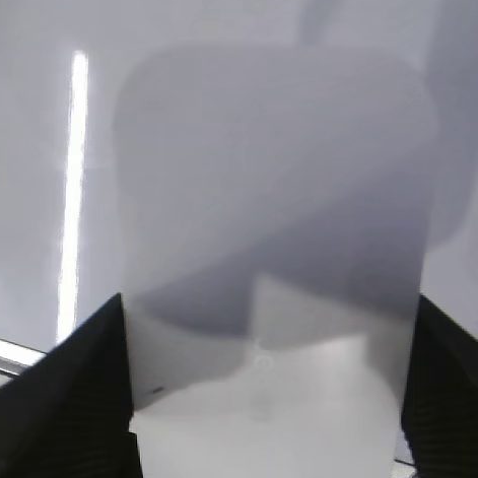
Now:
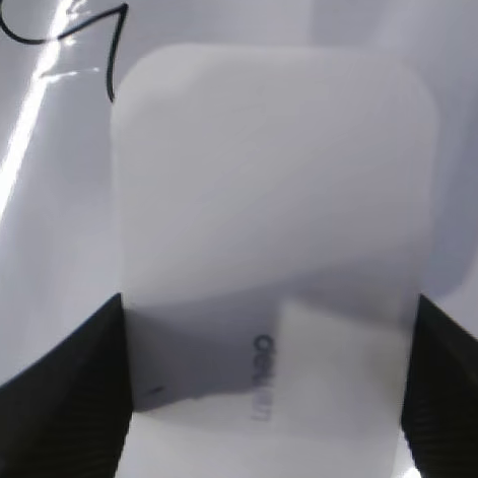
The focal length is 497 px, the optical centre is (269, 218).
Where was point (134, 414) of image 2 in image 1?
moved
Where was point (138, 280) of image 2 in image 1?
moved
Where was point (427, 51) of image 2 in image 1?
out of view
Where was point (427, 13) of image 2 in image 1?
out of view
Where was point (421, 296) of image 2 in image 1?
on the gripper
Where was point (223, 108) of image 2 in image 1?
out of view
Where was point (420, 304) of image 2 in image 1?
on the gripper
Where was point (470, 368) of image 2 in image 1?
on the gripper
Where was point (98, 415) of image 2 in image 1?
on the gripper
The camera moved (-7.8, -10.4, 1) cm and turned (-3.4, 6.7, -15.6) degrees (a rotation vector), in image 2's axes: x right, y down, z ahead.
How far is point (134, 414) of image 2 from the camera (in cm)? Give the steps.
Match in image 1: it moved, so can't triangulate
Depth: about 11.0 cm
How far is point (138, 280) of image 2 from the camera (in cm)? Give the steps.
Match in image 1: it moved, so can't triangulate
Depth: about 10.1 cm
